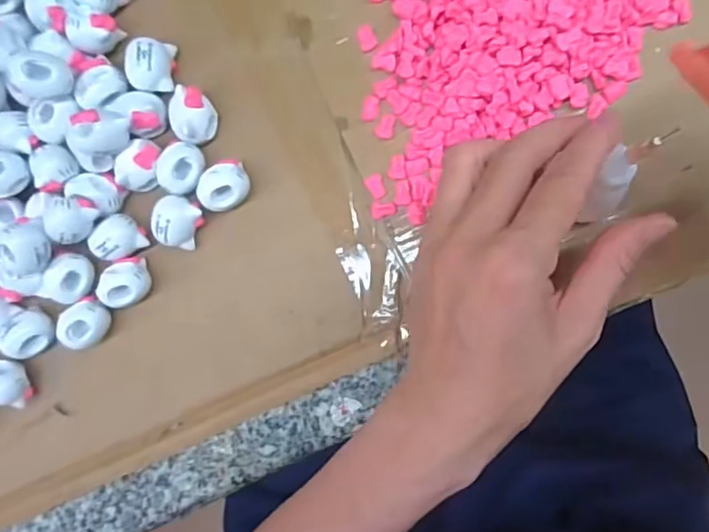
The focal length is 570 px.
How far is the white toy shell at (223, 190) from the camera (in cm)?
28.8
